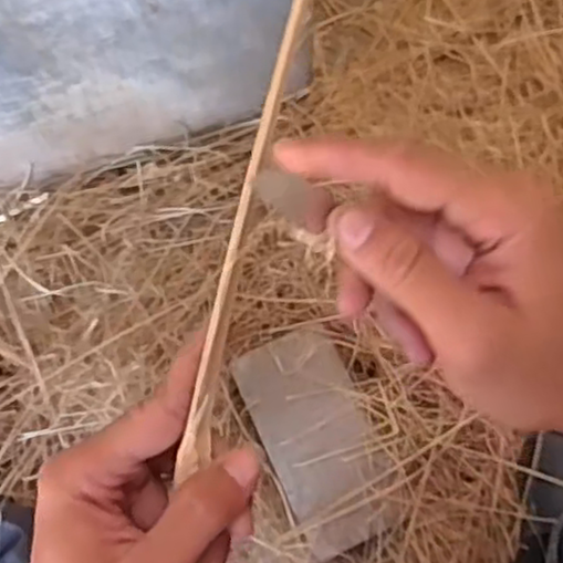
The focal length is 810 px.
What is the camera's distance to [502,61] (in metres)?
0.958

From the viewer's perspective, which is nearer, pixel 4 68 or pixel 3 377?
pixel 4 68

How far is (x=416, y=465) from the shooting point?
2.592ft

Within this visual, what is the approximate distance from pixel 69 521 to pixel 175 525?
0.041 meters

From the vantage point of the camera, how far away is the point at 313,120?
90.2cm

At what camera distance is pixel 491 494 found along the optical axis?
801mm

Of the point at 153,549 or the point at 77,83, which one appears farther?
the point at 77,83

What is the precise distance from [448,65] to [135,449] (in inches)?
30.52

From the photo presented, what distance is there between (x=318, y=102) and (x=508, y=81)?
22.8 cm

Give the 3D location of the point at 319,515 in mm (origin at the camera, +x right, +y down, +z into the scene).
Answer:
(35, 222, 780)

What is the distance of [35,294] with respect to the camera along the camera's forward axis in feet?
2.878

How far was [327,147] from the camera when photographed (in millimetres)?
288

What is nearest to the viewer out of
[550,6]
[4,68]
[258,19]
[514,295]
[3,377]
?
[514,295]

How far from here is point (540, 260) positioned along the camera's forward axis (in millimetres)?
276

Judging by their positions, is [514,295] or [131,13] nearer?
[514,295]

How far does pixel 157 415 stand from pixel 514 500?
22.38 inches

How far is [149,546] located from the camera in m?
0.291

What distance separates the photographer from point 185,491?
30.8cm

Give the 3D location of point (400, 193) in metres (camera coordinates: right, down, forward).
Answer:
(0.042, -0.031, 0.286)

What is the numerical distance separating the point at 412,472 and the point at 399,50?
493 mm

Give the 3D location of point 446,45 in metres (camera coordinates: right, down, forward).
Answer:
(0.197, -0.282, 0.965)

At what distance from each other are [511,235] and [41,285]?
0.697 meters

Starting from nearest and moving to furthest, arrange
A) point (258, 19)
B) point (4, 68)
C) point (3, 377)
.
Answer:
1. point (4, 68)
2. point (258, 19)
3. point (3, 377)
